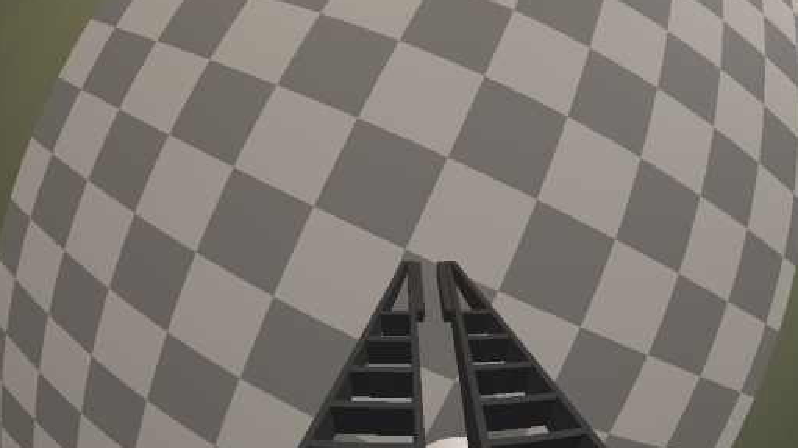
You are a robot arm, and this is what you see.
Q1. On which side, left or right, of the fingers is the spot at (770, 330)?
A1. Right.

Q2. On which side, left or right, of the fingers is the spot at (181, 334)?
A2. Left.

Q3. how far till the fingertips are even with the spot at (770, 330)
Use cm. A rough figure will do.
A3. 2 centimeters.

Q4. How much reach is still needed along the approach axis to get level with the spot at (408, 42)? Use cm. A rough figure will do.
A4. 12 centimeters.

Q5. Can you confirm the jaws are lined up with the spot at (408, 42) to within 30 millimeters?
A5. No.

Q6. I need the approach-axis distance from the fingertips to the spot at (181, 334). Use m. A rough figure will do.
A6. 0.04 meters.

